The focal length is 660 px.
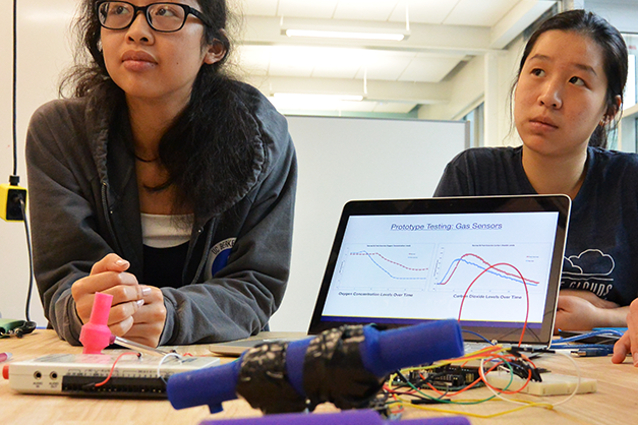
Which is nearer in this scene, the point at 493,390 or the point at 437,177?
the point at 493,390

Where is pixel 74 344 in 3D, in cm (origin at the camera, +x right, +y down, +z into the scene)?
(-38, 21, 106)

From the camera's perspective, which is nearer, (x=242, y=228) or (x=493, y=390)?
(x=493, y=390)

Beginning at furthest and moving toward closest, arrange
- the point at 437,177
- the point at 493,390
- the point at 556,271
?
the point at 437,177 → the point at 556,271 → the point at 493,390

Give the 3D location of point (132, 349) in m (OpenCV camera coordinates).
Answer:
(-0.25, 0.19, 0.91)

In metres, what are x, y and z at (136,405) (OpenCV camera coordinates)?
(-0.16, 0.17, 0.57)

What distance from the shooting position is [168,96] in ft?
4.51

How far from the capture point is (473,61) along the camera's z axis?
689cm

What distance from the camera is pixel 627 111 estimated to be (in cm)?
377

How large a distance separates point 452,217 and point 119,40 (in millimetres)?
714

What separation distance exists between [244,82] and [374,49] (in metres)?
4.84

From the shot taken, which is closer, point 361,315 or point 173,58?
point 361,315

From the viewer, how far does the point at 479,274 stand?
94cm

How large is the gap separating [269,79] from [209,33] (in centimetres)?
631

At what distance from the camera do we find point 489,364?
2.25ft

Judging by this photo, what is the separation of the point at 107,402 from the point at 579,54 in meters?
1.30

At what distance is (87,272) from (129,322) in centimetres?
32

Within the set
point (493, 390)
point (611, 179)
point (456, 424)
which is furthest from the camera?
point (611, 179)

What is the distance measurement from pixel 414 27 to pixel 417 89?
81.4 inches

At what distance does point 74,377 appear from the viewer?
608 millimetres

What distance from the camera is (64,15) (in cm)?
320

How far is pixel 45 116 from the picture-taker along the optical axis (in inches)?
52.4

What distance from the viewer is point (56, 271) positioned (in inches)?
46.3
